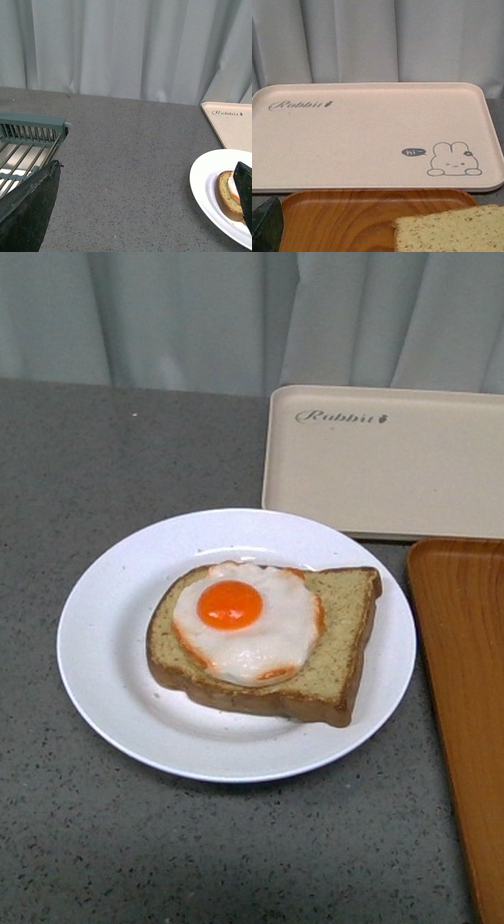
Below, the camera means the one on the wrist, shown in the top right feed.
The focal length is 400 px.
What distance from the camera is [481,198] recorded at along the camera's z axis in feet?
1.48

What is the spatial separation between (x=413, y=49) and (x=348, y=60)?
0.11m

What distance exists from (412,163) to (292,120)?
21.1 centimetres

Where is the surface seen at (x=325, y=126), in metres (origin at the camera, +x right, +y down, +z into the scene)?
(-0.077, 0.001, 0.596)

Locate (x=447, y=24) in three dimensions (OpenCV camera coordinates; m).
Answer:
(0.109, -0.158, 0.606)

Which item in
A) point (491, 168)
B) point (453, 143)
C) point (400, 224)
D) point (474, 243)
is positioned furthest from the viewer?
point (453, 143)

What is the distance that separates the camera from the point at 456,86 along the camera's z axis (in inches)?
25.95

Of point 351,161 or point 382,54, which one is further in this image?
point 382,54

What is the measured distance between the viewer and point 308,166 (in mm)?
519

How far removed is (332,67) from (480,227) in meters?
0.40

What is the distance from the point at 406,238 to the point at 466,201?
0.10 metres

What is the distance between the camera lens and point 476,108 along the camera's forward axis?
2.015 feet

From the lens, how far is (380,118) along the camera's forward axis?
0.61m

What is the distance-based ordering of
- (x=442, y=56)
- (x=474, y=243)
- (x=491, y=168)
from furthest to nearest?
(x=442, y=56) > (x=491, y=168) > (x=474, y=243)

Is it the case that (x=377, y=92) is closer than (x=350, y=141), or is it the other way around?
(x=350, y=141)

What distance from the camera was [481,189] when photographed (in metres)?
0.45

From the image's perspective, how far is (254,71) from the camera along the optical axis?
69.1cm

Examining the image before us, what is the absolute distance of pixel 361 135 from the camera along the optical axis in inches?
22.47

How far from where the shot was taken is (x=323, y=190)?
45.8cm

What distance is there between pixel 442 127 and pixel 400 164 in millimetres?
103

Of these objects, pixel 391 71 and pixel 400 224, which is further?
pixel 391 71

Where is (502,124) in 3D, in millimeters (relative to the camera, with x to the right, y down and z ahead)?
(186, -2, 580)

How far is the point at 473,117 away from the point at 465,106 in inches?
1.28
